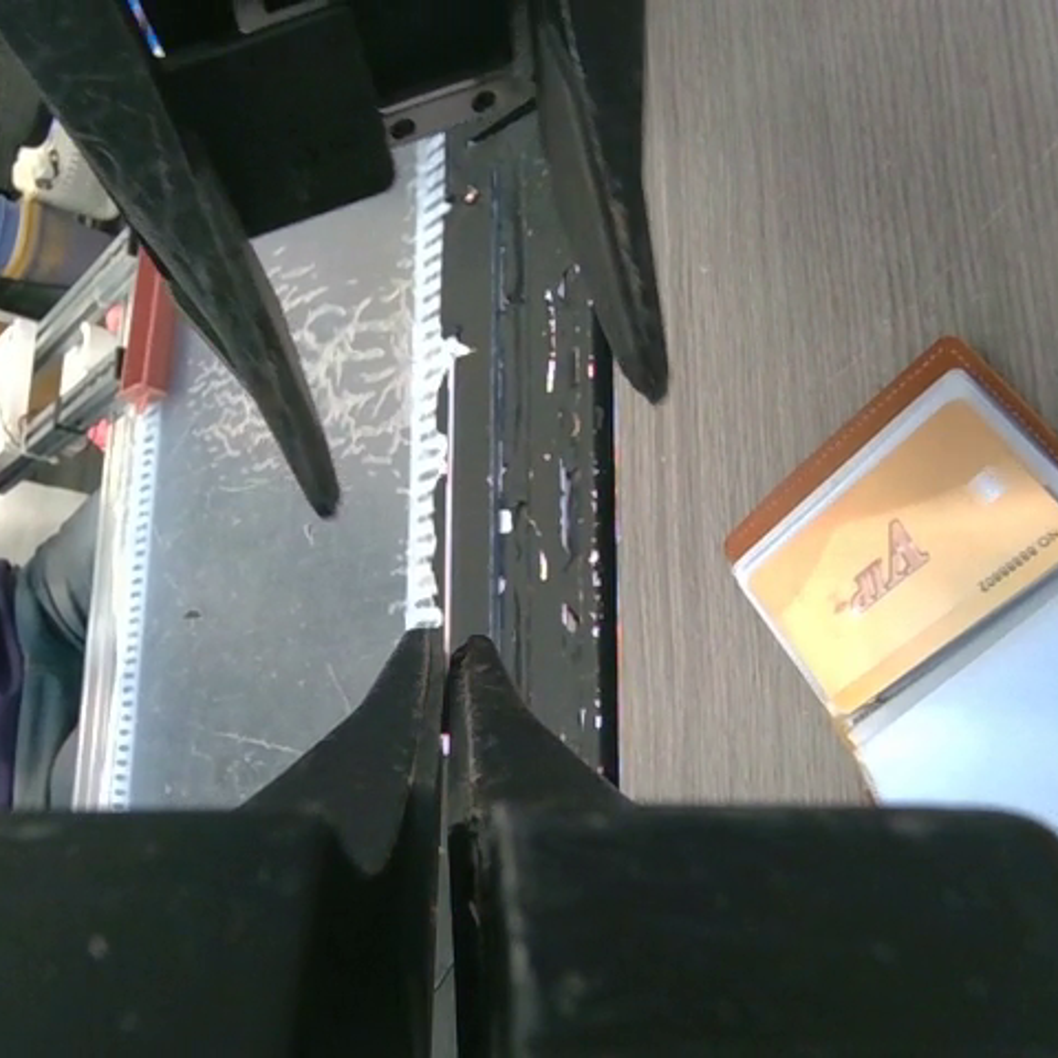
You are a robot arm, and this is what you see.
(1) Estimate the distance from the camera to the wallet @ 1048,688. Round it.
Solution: approximately 24 centimetres
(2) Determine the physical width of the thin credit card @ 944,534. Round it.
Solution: approximately 5 centimetres
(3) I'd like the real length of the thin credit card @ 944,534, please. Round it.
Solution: approximately 8 centimetres
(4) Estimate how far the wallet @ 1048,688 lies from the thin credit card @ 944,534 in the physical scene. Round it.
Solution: approximately 5 centimetres
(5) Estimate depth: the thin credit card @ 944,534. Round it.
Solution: approximately 27 centimetres
